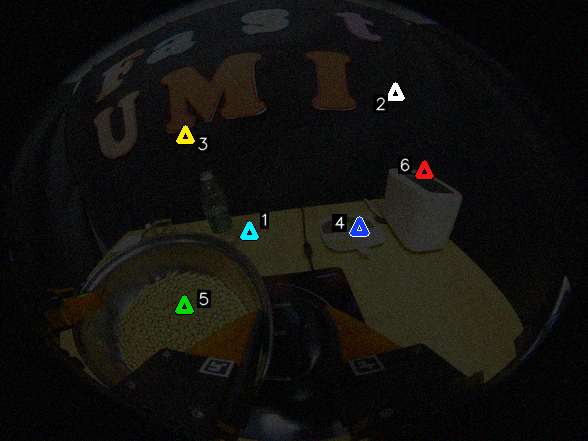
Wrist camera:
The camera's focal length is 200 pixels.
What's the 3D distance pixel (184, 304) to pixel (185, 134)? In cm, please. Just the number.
62.3
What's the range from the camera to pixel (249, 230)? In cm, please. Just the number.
58.4
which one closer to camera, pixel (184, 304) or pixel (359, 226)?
pixel (184, 304)
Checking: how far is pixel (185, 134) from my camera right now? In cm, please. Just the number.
54.7
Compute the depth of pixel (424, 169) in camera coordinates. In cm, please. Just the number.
68.3
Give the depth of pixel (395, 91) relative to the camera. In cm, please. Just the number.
51.0
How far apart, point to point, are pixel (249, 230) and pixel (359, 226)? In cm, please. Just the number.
32.0
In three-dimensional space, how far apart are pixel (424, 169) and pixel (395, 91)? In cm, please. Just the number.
39.1
